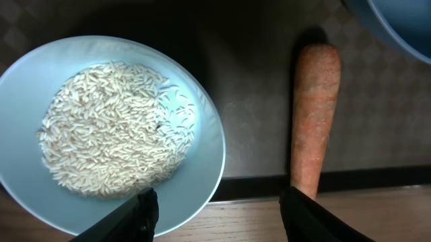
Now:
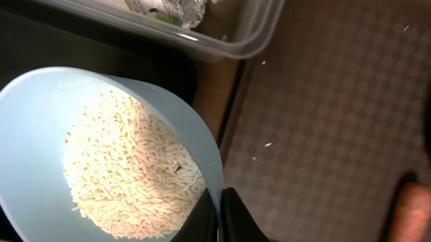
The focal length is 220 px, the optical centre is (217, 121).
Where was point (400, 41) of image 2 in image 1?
out of view
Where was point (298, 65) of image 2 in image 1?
out of view
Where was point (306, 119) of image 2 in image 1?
out of view
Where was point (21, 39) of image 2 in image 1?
out of view
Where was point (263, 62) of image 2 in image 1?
out of view
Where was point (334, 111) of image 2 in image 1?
out of view
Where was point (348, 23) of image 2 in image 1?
out of view
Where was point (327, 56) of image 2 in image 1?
out of view
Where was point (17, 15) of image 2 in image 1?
out of view
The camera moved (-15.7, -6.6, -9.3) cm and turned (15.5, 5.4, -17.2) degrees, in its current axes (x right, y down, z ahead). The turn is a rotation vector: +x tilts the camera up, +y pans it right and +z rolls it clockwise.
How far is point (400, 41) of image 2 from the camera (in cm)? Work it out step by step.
Same point in image 1: out of view, so can't triangulate
Depth ≈ 24.1 cm
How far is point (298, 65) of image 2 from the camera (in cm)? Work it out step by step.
Same point in image 1: out of view, so can't triangulate
Depth ≈ 22.8 cm
